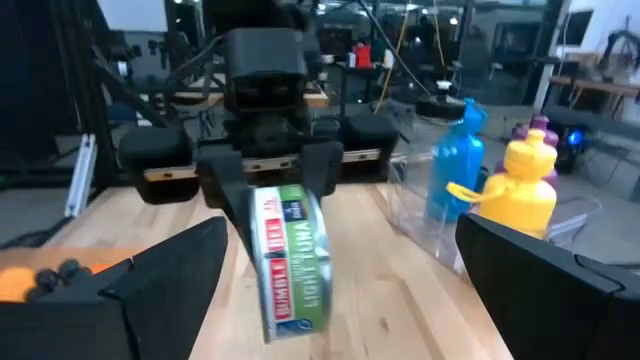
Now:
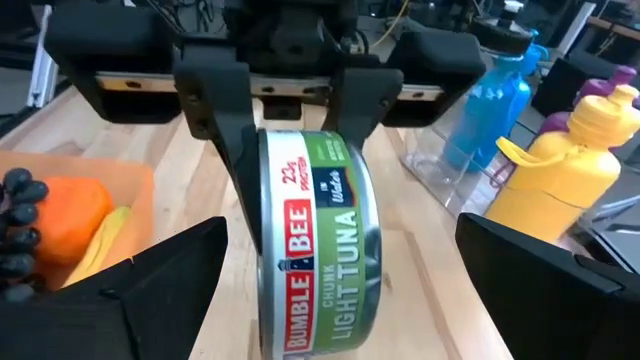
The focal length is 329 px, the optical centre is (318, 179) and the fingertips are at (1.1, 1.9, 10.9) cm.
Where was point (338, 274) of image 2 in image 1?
[301, 259]
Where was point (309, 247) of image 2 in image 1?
[282, 244]
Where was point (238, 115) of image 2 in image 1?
[237, 183]
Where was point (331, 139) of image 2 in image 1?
[294, 187]
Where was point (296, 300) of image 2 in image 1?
[277, 277]
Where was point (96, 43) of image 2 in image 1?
[147, 153]
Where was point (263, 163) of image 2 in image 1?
[253, 207]
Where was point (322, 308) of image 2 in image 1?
[294, 282]
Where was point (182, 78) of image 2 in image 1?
[200, 164]
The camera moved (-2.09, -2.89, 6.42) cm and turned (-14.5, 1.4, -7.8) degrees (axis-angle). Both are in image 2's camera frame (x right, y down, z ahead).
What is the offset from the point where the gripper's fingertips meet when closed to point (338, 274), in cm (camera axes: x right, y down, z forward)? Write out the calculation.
Match in image 1: (301, 259)
Lens distortion: small
Corrected for the turn = (301, 259) rotated by (14.5, -1.4, 7.8) degrees = (289, 171)
Shift in y = 171 − 274 = -103 px
Pixels from centre = 171 − 179 = -8 px
Depth = (focal length × move down − pixels from centre × move ahead) ÷ shift = (329 × (-2.89) − (-8) × 6.42) ÷ (-103) = (-950.81 − (-51.36)) ÷ (-103) = -899.45 ÷ (-103) = 8.7 cm
Right of the camera = (x − centre x) × depth ÷ focal length = (338 − 318) × 8.7 ÷ 329 = 0.5 cm
Down from the camera = (y − centre y) × depth ÷ focal length = (274 − 179) × 8.7 ÷ 329 = 2.5 cm
Offset = (right, down, depth) − fingertips = (0.5, 2.5, 8.7) − (1.1, 1.9, 10.9) = (-0.6, 0.6, -2.2) cm
If I closed now, would that point be between the fingertips? yes
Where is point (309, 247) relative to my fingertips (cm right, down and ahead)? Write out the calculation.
Match in image 1: (282, 244)
Lens distortion: small
Corrected for the turn = (282, 244) rotated by (14.5, -1.4, 7.8) degrees = (272, 154)
Shift in y = 154 − 247 = -93 px
Pixels from centre = 154 − 179 = -25 px
Depth = (focal length × move down − pixels from centre × move ahead) ÷ shift = (329 × (-2.89) − (-25) × 6.42) ÷ (-93) = (-950.81 − (-160.5)) ÷ (-93) = -790.31 ÷ (-93) = 8.5 cm
Right of the camera = (x − centre x) × depth ÷ focal length = (309 − 318) × 8.5 ÷ 329 = -0.2 cm
Down from the camera = (y − centre y) × depth ÷ focal length = (247 − 179) × 8.5 ÷ 329 = 1.8 cm
Offset = (right, down, depth) − fingertips = (-0.2, 1.8, 8.5) − (1.1, 1.9, 10.9) = (-1.3, -0.1, -2.4) cm
If I closed now, would that point be between the fingertips? yes
